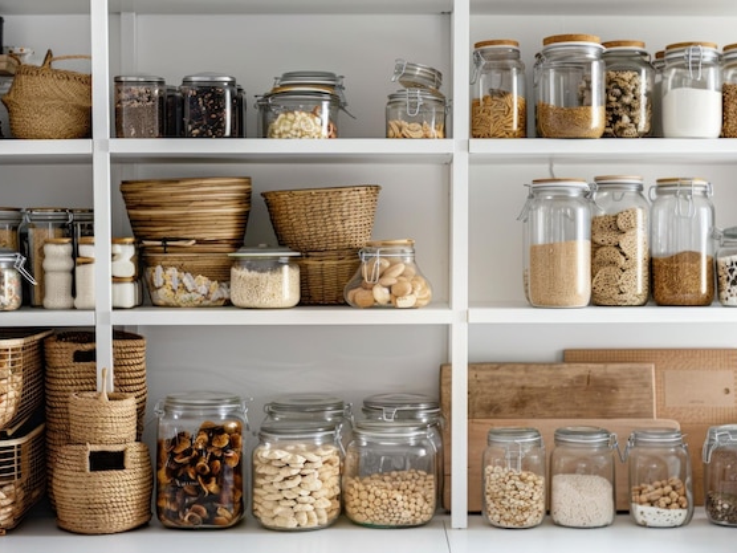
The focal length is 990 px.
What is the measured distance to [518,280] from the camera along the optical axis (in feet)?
7.97

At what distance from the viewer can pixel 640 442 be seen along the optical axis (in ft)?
7.05

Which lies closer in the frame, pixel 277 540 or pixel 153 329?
pixel 277 540

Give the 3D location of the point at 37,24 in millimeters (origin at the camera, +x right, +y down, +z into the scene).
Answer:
(-790, -602, 2382)

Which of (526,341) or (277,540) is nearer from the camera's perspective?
(277,540)

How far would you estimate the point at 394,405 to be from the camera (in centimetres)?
226

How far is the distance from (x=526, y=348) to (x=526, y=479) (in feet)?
1.32

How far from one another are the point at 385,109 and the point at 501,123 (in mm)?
369

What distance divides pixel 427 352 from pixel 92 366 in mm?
789

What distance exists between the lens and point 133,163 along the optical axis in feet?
7.77

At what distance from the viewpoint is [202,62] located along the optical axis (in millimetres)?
2395

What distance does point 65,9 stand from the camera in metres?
2.35

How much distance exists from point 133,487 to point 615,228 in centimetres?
115

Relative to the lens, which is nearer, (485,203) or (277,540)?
(277,540)

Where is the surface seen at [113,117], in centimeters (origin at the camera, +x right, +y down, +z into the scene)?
(-63, -39, 244)

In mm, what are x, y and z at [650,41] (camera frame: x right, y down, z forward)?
(677, -564, 2386)

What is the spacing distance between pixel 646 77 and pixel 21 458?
154 cm

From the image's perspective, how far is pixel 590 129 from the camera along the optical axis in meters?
2.05

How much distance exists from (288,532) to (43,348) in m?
0.69

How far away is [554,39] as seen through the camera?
208 cm

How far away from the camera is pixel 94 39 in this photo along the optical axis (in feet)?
6.80
